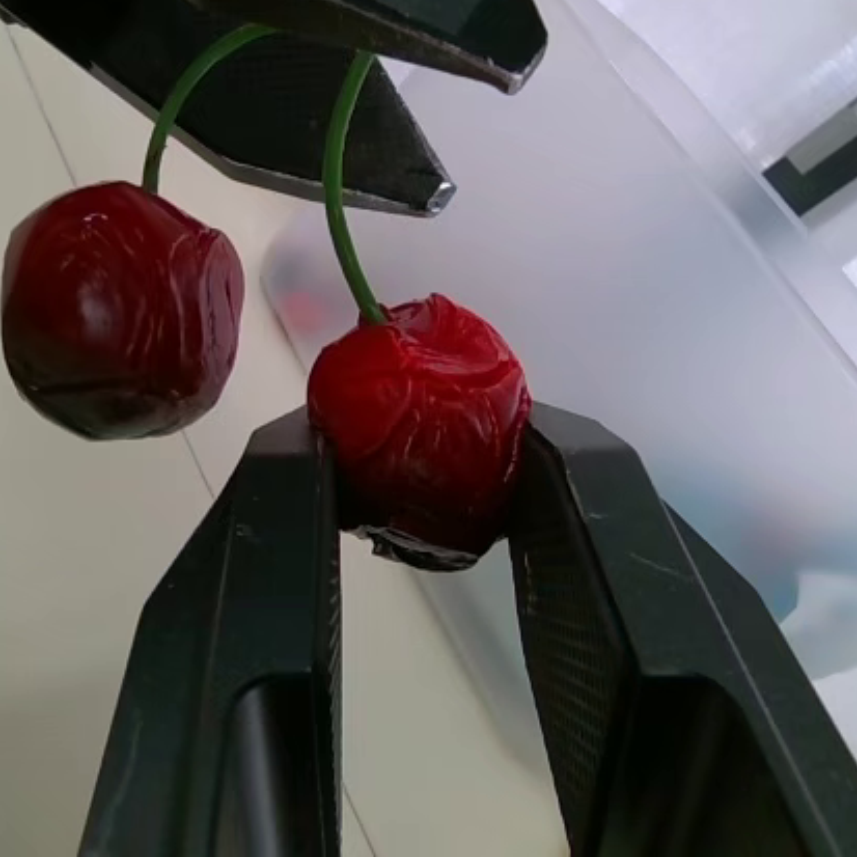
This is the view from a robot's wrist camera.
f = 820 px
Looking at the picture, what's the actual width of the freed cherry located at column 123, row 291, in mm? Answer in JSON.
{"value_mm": 27}

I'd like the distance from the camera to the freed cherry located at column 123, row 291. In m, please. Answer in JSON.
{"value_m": 0.087}

